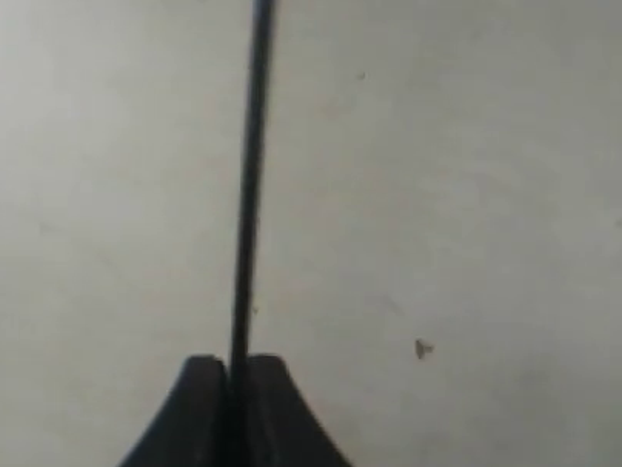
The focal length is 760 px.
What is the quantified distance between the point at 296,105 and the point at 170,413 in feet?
0.41

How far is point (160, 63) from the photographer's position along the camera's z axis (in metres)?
0.21

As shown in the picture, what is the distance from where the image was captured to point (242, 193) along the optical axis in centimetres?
20.8

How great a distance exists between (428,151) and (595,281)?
5.0cm

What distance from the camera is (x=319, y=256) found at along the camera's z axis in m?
0.20

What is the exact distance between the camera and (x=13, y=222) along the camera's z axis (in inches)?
8.66

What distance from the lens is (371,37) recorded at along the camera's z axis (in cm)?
20.2

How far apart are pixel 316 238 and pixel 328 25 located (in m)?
0.06

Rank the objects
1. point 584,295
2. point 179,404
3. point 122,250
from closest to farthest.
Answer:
1. point 179,404
2. point 584,295
3. point 122,250

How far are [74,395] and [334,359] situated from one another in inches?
3.04

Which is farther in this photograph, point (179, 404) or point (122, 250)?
point (122, 250)

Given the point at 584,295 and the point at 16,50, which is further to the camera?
the point at 16,50

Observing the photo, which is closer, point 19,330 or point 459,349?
point 459,349

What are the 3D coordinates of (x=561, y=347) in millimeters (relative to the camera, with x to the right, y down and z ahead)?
(60, 28, 194)

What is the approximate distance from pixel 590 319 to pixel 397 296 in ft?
0.15

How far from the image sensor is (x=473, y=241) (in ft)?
0.65

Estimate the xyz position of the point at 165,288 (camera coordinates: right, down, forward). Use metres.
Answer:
(-0.041, 0.016, 0.212)

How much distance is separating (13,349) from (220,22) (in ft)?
0.37

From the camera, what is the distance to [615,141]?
19.2 cm

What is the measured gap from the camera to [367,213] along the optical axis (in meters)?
0.20

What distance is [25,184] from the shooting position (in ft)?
0.72

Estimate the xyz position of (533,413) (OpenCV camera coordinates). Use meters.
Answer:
(0.054, 0.044, 0.195)

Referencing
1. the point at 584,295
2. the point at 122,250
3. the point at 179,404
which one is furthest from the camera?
the point at 122,250
